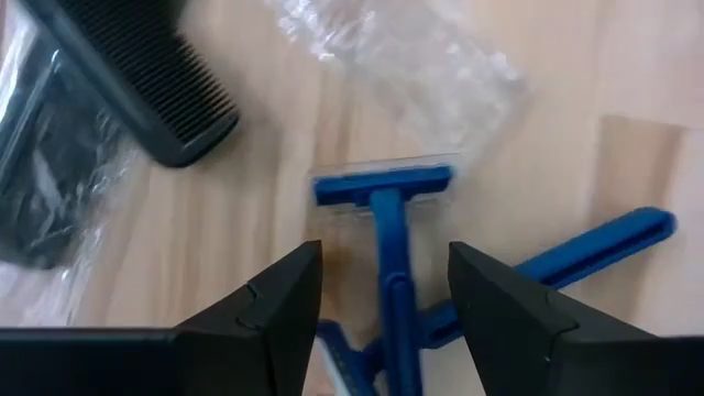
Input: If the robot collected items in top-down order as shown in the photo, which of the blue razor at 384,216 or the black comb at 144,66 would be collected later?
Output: the blue razor
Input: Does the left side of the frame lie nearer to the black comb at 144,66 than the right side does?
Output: yes
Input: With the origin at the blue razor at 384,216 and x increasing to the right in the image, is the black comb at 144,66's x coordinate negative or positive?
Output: negative
